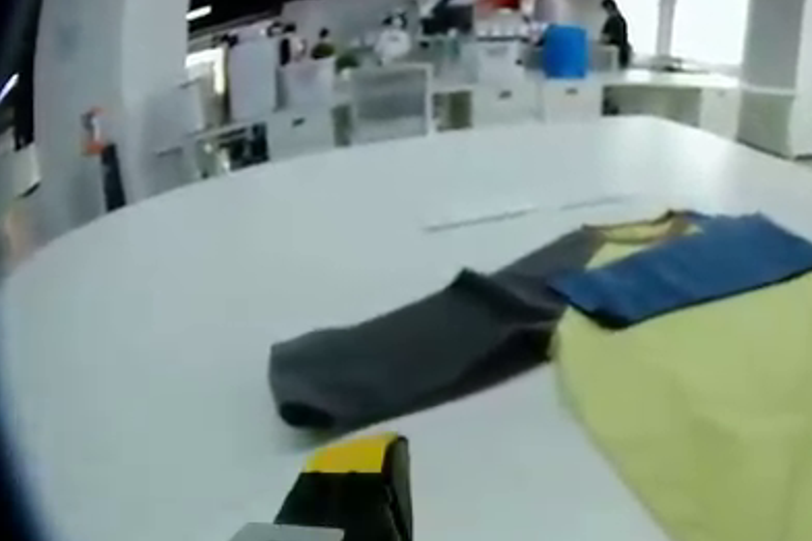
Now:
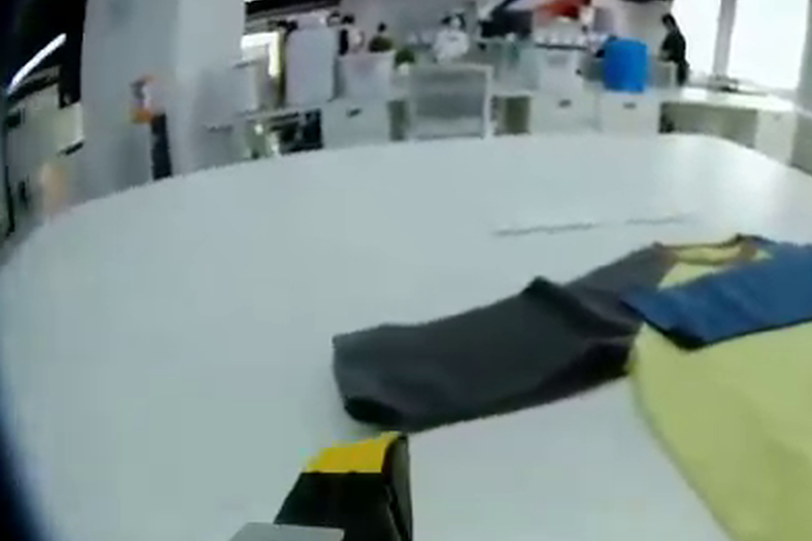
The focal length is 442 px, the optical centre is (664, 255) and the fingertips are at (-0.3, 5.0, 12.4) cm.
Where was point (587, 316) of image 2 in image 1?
[512, 303]
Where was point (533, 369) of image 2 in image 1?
[456, 361]
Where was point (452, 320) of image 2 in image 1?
[382, 319]
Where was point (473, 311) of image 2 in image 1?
[402, 309]
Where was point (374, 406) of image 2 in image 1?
[307, 410]
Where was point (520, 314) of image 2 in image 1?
[445, 307]
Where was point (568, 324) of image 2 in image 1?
[493, 313]
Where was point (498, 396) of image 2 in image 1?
[423, 391]
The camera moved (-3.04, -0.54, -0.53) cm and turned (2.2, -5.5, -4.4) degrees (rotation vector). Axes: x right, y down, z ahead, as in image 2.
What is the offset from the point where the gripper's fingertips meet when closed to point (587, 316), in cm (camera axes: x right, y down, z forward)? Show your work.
In image 1: (512, 303)
Lens distortion: too large to triangulate
Depth by eye ≈ 35.2 cm
Right of the camera ≈ -6.3 cm
Down from the camera ≈ 5.0 cm
Offset = (right, down, depth) - fingertips = (-6.3, 5.0, 35.2) - (-0.3, 5.0, 12.4) = (-6.0, 0.0, 22.8) cm
Between the fingers? no
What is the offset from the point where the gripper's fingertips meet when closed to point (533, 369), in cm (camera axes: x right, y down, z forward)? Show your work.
In image 1: (456, 361)
Lens distortion: too large to triangulate
Depth by eye ≈ 28.6 cm
Right of the camera ≈ -9.0 cm
Down from the camera ≈ 7.9 cm
Offset = (right, down, depth) - fingertips = (-9.0, 7.9, 28.6) - (-0.3, 5.0, 12.4) = (-8.7, 2.9, 16.2) cm
Between the fingers? no
